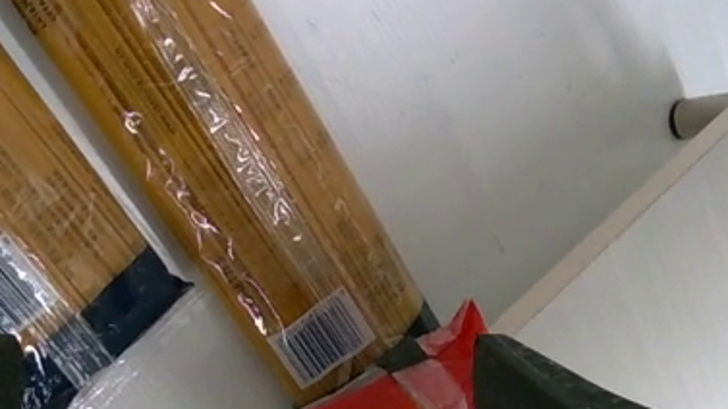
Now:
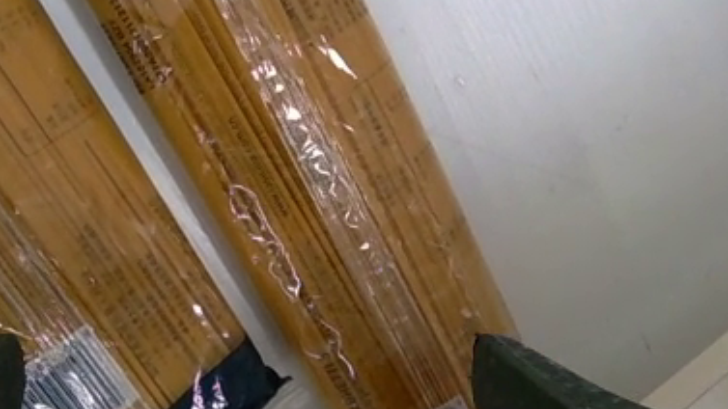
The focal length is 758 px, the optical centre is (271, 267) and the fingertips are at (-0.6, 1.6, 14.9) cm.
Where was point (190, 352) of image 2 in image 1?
[100, 257]
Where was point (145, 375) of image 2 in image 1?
[63, 278]
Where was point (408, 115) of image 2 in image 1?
[269, 44]
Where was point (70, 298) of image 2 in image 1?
out of view
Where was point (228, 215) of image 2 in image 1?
[121, 136]
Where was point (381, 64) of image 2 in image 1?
[241, 1]
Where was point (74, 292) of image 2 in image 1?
out of view
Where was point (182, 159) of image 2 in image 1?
[74, 88]
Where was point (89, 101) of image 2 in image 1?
out of view
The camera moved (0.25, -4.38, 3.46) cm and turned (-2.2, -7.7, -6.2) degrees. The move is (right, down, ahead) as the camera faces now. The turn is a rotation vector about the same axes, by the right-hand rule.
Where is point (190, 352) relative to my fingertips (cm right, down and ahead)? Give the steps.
In image 1: (100, 257)
Lens distortion: small
With the camera's turn undone = (100, 257) rotated by (2.2, 7.7, 6.2) degrees = (208, 216)
Shift in y = 216 - 352 = -136 px
Pixels from centre = 216 - 267 = -51 px
Depth = (focal length * move down - pixels from centre * move ahead) / shift = (758 * (-4.38) - (-51) * 3.46) / (-136) = (-3320.04 - (-176.46)) / (-136) = -3143.58 / (-136) = 23.1 cm
Right of the camera = (x - centre x) * depth / focal length = (190 - 271) * 23.1 / 758 = -2.5 cm
Down from the camera = (y - centre y) * depth / focal length = (352 - 267) * 23.1 / 758 = 2.6 cm
Offset = (right, down, depth) - fingertips = (-2.5, 2.6, 23.1) - (-0.6, 1.6, 14.9) = (-1.9, 1.0, 8.2) cm
Between the fingers? no
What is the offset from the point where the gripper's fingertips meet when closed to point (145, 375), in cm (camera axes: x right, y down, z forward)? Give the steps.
In image 1: (63, 278)
Lens distortion: small
With the camera's turn undone = (63, 278) rotated by (2.2, 7.7, 6.2) degrees = (171, 232)
Shift in y = 232 - 375 = -143 px
Pixels from centre = 232 - 267 = -35 px
Depth = (focal length * move down - pixels from centre * move ahead) / shift = (758 * (-4.38) - (-35) * 3.46) / (-143) = (-3320.04 - (-121.1)) / (-143) = -3198.94 / (-143) = 22.4 cm
Right of the camera = (x - centre x) * depth / focal length = (145 - 271) * 22.4 / 758 = -3.7 cm
Down from the camera = (y - centre y) * depth / focal length = (375 - 267) * 22.4 / 758 = 3.2 cm
Offset = (right, down, depth) - fingertips = (-3.7, 3.2, 22.4) - (-0.6, 1.6, 14.9) = (-3.1, 1.6, 7.5) cm
Between the fingers? no
